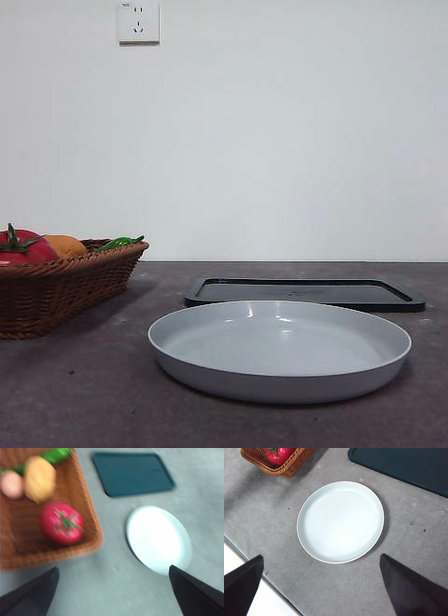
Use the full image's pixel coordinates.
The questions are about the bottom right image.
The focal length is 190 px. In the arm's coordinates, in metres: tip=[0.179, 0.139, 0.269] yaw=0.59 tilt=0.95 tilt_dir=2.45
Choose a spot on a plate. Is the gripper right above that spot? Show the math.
Plate: at (340, 522)
Where the gripper would land: (373, 600)
Gap right in the picture: about -0.048 m
Gap up in the picture: about 0.153 m
Picture right, in the arm's axes = (cos(yaw), sin(yaw)) = (cos(0.59), sin(0.59)) = (0.831, 0.556)
Picture up, in the arm's axes = (-sin(yaw), cos(yaw)) = (-0.556, 0.831)
Move = gap right * picture right + gap up * picture up = -0.048 * (0.831, 0.556) + 0.153 * (-0.556, 0.831) = (-0.125, 0.100) m
Target = tip + move = (0.179, 0.139) + (-0.125, 0.100) = (0.054, 0.239) m
Distance to move = sqrt((-0.125)^2 + 0.100^2) = 0.160 m
Lined up (within 0.02 m)? 0.160 >= 0.02, so no
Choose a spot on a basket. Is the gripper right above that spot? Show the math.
Basket: at (295, 454)
Where the gripper would land: (373, 600)
Gap right in the picture: about -0.131 m
Gap up in the picture: about 0.313 m
Picture right, in the arm's axes = (cos(yaw), sin(yaw)) = (cos(0.59), sin(0.59)) = (0.831, 0.556)
Picture up, in the arm's axes = (-sin(yaw), cos(yaw)) = (-0.556, 0.831)
Move = gap right * picture right + gap up * picture up = -0.131 * (0.831, 0.556) + 0.313 * (-0.556, 0.831) = (-0.283, 0.187) m
Target = tip + move = (0.179, 0.139) + (-0.283, 0.187) = (-0.104, 0.326) m
Distance to move = sqrt((-0.283)^2 + 0.187^2) = 0.339 m
Lined up (within 0.02 m)? 0.339 >= 0.02, so no
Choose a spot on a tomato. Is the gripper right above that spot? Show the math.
Tomato: at (278, 449)
Where the gripper would land: (373, 600)
Gap right in the picture: about -0.185 m
Gap up in the picture: about 0.355 m
Picture right, in the arm's axes = (cos(yaw), sin(yaw)) = (cos(0.59), sin(0.59)) = (0.831, 0.556)
Picture up, in the arm's axes = (-sin(yaw), cos(yaw)) = (-0.556, 0.831)
Move = gap right * picture right + gap up * picture up = -0.185 * (0.831, 0.556) + 0.355 * (-0.556, 0.831) = (-0.351, 0.192) m
Target = tip + move = (0.179, 0.139) + (-0.351, 0.192) = (-0.172, 0.331) m
Distance to move = sqrt((-0.351)^2 + 0.192^2) = 0.400 m
Lined up (within 0.02 m)? 0.400 >= 0.02, so no
